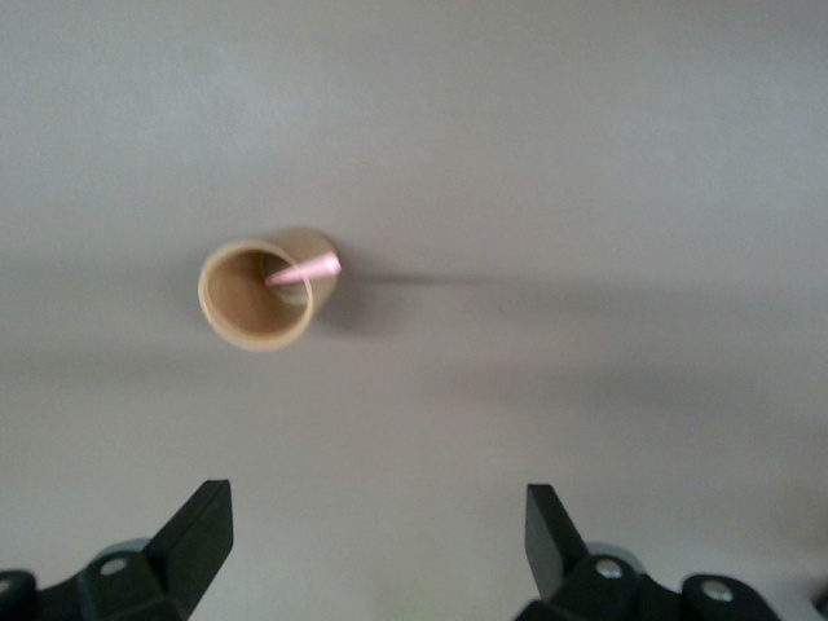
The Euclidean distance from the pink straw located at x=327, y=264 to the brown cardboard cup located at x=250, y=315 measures 7.7 cm.
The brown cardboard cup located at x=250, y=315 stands 11.9 cm high.
